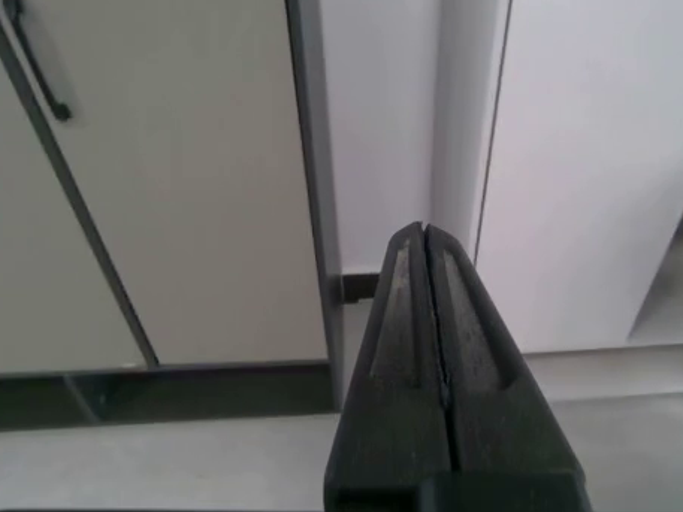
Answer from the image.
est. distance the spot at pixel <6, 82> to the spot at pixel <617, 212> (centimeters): 64.6
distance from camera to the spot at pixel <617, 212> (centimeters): 56.0
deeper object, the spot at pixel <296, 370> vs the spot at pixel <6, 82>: spot at pixel <296, 370>
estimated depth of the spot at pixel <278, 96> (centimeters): 47.5
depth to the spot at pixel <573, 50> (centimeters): 44.3
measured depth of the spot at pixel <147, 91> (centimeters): 47.1
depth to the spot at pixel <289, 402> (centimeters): 78.2
